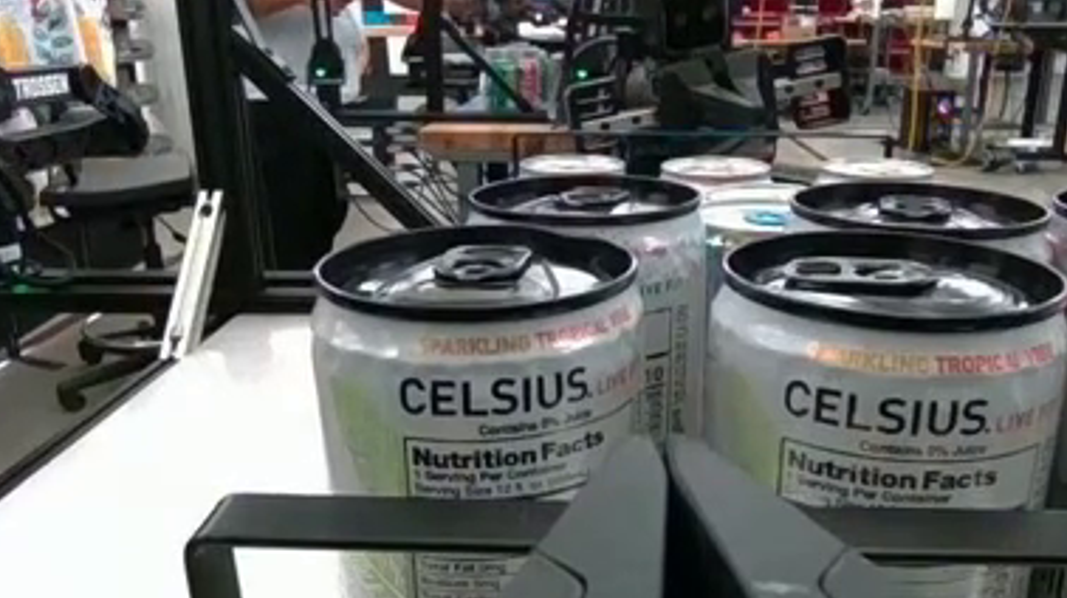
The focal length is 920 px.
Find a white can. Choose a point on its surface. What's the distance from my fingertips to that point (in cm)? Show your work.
Where the fingertips would meet: pixel (650, 496), depth ~ 10.9 cm
White can: pixel (887, 337), depth ~ 13.3 cm
Ahead = object depth - fingertip depth = 13.3 - 10.9 = 2.4 cm
Right of the fingertips ~ 3.7 cm
Down from the fingertips ~ -1.9 cm
Distance = sqrt(ahead**2 + right**2 + down**2) = sqrt(2.4**2 + 3.7**2 + (-1.9)**2) = 4.8 cm
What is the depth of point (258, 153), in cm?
84.0
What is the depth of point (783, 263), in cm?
16.8
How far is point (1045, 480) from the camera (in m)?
0.146
